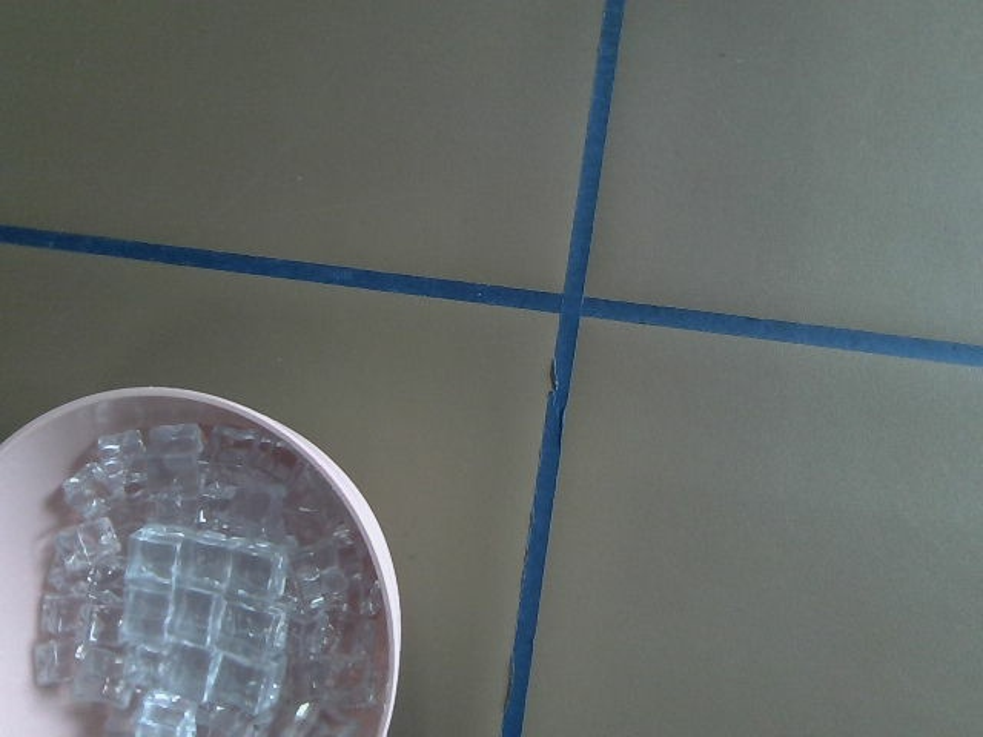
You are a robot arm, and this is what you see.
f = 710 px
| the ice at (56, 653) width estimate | 0.020 m |
